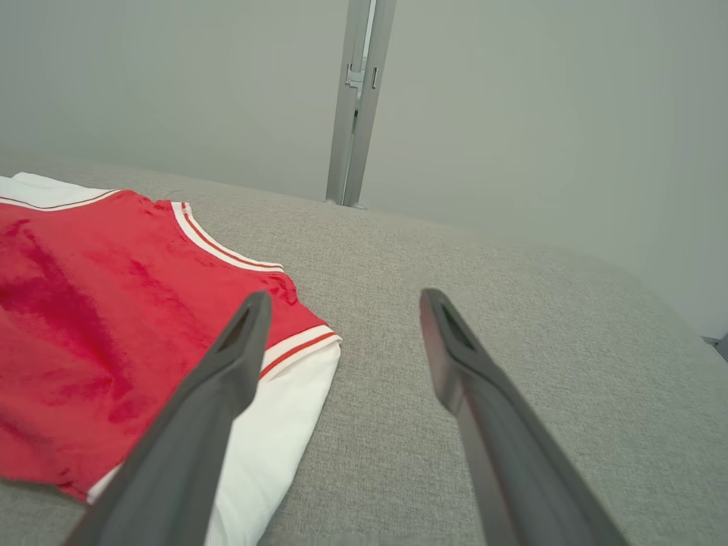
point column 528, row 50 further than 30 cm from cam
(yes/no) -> Yes
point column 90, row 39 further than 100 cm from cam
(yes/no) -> No
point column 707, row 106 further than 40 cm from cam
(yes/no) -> Yes
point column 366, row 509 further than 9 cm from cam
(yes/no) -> Yes
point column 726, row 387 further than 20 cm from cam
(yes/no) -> Yes
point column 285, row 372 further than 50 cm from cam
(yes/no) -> No
